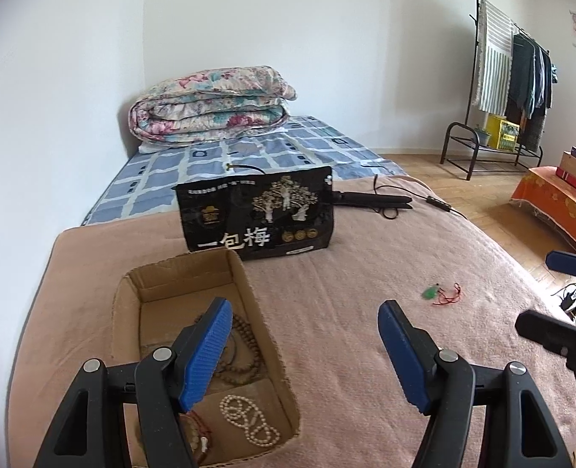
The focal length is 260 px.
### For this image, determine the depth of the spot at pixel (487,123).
Its depth is about 156.4 cm.

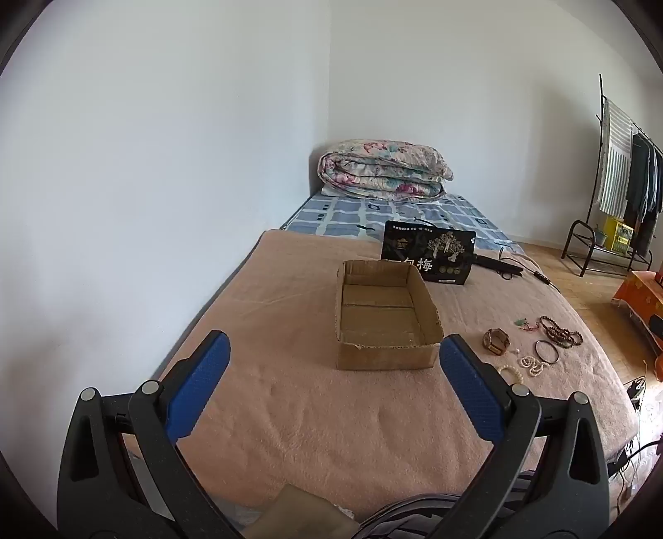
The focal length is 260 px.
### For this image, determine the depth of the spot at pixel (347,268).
Its depth is about 58.3 cm.

